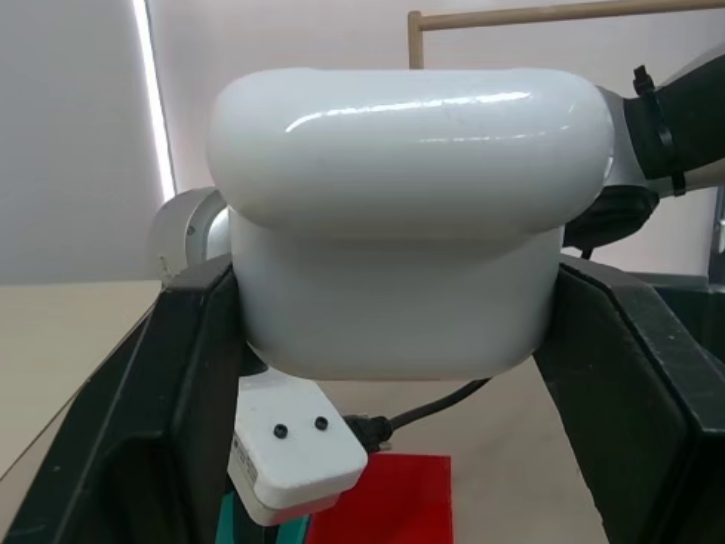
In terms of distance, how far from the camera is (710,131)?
0.267 meters

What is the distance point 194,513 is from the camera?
67 mm

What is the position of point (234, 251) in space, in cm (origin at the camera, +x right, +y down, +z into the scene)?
(-2.0, -0.3, 9.0)

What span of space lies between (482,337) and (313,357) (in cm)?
2.6

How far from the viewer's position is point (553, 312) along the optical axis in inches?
3.71

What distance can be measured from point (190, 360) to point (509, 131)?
47mm

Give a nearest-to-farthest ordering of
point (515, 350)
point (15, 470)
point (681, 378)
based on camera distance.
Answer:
1. point (681, 378)
2. point (515, 350)
3. point (15, 470)

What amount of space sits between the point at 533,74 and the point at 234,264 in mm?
51

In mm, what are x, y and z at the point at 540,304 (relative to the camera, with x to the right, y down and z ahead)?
(27, 5, 90)

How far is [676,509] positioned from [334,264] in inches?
1.98

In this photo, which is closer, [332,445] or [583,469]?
[583,469]

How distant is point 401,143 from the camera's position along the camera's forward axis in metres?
0.070

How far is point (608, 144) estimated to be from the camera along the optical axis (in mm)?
74

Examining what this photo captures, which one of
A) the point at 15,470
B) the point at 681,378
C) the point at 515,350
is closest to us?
the point at 681,378

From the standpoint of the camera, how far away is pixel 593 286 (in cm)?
8.3

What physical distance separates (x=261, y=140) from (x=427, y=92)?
21 mm

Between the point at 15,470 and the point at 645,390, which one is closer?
the point at 645,390

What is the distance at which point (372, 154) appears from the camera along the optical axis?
7.0cm

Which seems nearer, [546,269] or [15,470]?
[546,269]

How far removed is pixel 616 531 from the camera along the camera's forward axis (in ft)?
0.247

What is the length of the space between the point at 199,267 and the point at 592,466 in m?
0.064

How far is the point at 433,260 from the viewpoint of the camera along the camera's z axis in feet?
0.276

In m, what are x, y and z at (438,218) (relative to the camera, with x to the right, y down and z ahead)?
(0.009, -0.007, 0.074)
